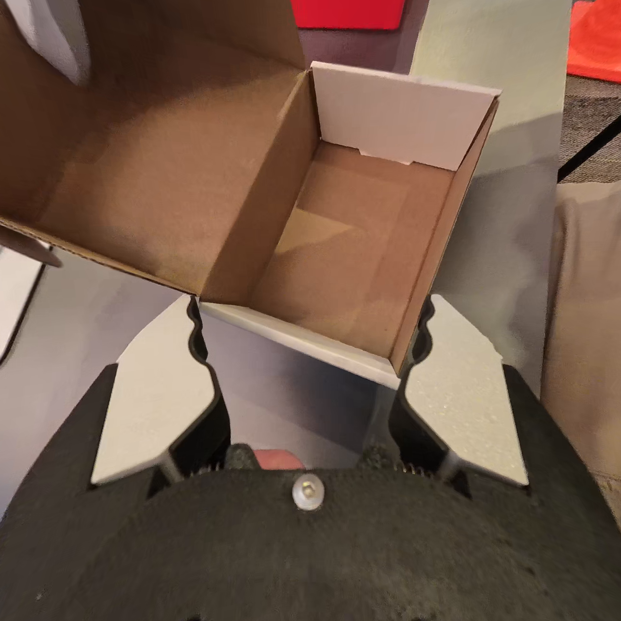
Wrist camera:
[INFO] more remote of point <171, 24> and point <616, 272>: point <616, 272>
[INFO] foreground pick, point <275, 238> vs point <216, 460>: point <216, 460>
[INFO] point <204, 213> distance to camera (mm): 138
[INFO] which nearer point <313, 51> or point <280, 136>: point <280, 136>
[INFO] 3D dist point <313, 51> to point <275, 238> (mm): 179
